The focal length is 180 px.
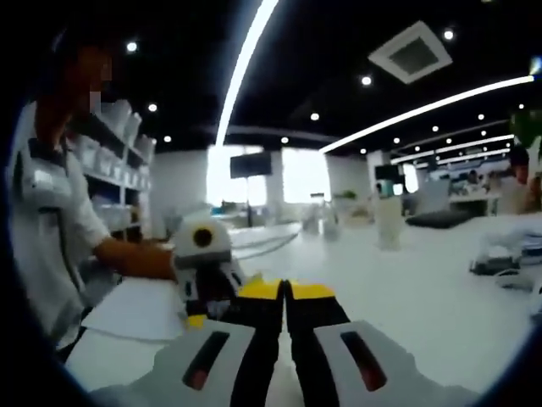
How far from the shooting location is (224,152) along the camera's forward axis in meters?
4.594

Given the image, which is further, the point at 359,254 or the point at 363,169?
the point at 363,169

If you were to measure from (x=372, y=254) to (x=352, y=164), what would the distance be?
20.036 ft

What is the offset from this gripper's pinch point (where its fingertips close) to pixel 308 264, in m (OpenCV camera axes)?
(0.050, 0.095, 0.258)

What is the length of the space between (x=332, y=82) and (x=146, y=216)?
4.449 meters

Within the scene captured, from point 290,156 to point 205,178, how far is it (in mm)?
2516

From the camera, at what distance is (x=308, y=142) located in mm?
5508

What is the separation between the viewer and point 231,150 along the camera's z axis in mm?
4662

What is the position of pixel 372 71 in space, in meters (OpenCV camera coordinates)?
(1.491, -2.070, 2.150)

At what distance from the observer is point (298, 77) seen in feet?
8.341

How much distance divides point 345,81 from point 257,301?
136.07 inches

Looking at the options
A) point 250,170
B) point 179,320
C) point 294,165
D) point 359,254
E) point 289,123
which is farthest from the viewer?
point 294,165

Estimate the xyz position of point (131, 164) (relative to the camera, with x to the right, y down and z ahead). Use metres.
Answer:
(-2.727, -0.593, 2.400)

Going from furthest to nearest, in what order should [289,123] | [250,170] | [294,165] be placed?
[294,165] → [289,123] → [250,170]

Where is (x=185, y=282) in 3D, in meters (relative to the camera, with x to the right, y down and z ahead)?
(-0.114, 0.102, 0.176)

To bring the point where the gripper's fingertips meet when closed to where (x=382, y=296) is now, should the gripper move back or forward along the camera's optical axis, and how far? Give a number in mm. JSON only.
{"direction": "forward", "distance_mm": 69}

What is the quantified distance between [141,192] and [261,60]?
301.7cm

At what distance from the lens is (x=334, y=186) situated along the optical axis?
552.6 cm

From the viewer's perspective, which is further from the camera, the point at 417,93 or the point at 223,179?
the point at 223,179

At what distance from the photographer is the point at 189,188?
4.151m

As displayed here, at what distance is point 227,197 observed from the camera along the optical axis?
4.469m

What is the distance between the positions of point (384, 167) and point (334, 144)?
2121 mm

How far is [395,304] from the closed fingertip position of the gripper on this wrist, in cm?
16.2

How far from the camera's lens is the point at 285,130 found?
457.8 cm

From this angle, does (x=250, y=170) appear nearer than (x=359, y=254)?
No

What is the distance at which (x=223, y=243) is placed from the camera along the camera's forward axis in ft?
0.717

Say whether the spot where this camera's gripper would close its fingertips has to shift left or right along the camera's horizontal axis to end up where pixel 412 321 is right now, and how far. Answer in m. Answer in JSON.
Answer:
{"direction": "right", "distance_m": 0.132}
